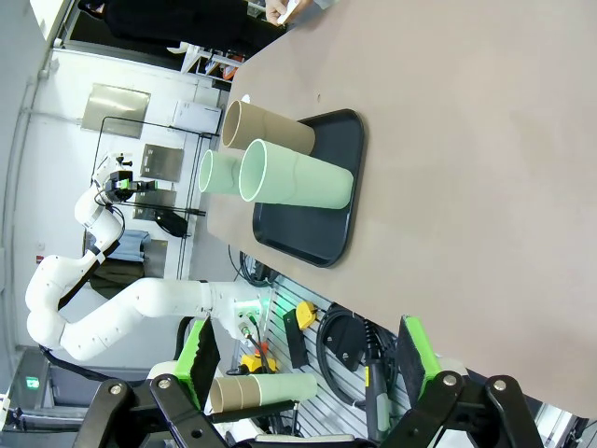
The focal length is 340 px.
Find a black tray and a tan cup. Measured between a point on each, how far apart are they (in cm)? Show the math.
Black tray: pixel (312, 233), depth ≈ 59.7 cm
Tan cup: pixel (247, 121), depth ≈ 53.2 cm
Gap in the image plane ≈ 21.3 cm
Depth gap = 59.7 - 53.2 = 6.5 cm
Total distance = √(gap in the image plane² + depth gap²) = √(21.3² + 6.5²) = 22.3 cm
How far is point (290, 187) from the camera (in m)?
0.45
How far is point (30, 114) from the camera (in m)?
2.92
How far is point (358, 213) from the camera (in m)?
0.50
